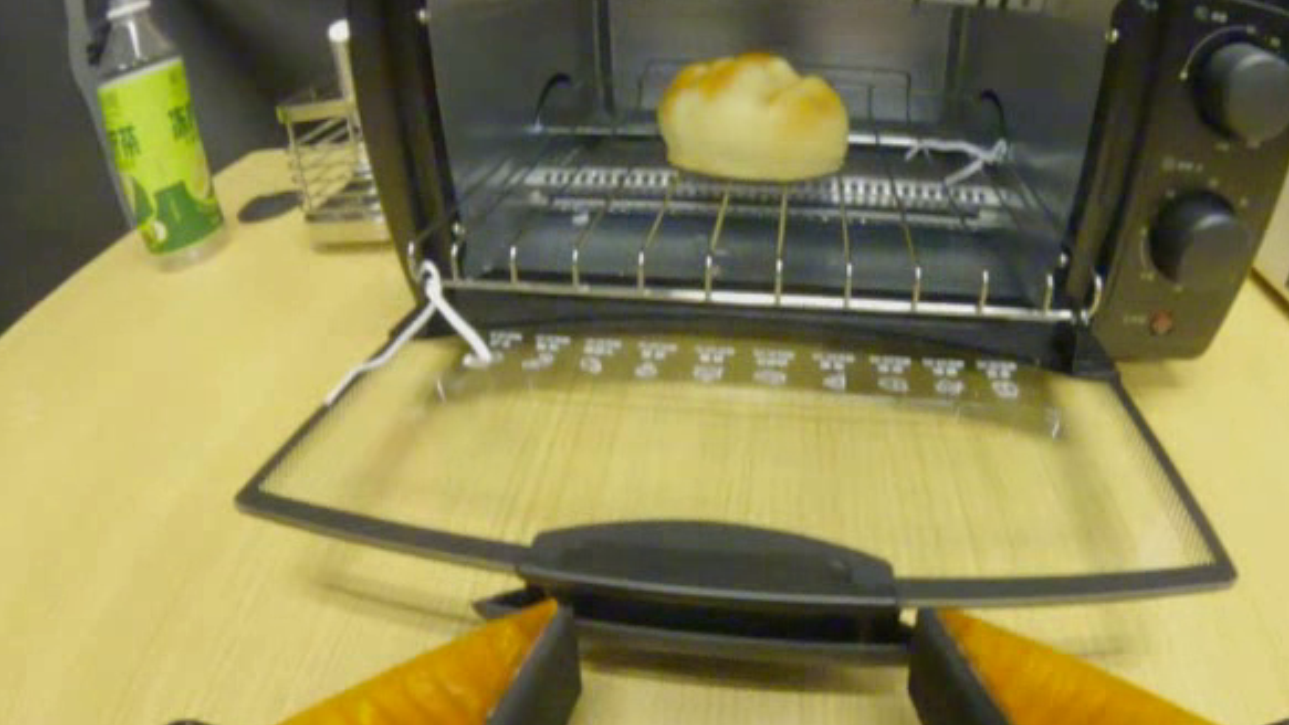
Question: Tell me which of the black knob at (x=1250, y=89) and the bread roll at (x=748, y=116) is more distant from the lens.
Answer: bread roll

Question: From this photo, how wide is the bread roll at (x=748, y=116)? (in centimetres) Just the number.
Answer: 6.9

